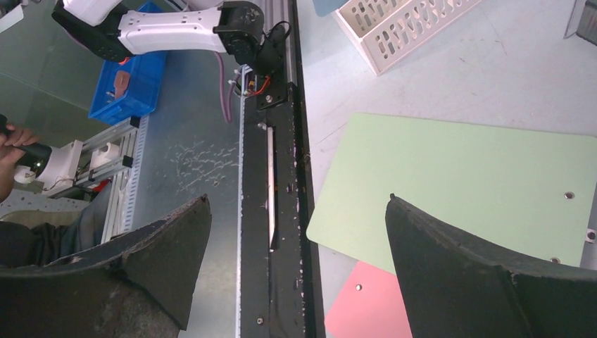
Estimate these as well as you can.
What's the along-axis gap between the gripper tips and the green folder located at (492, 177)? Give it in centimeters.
approximately 13.9 centimetres
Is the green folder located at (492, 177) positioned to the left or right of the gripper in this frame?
right
